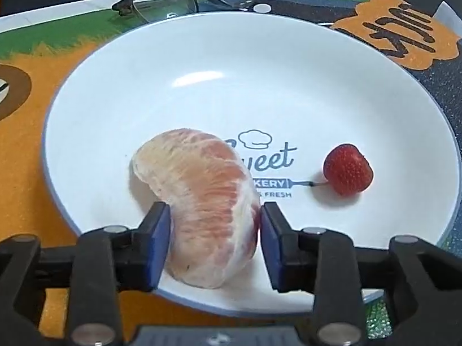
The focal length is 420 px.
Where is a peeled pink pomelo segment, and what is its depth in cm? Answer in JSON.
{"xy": [191, 170], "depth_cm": 16.9}
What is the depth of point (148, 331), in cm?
6.0
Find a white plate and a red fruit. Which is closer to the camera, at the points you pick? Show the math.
White plate: pixel (288, 88), depth ≈ 25.8 cm
Red fruit: pixel (348, 173), depth ≈ 19.1 cm
Compare the depths: 19.1 < 25.8
Closer to the camera: red fruit
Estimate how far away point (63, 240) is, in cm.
18.1
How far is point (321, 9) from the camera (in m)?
0.378
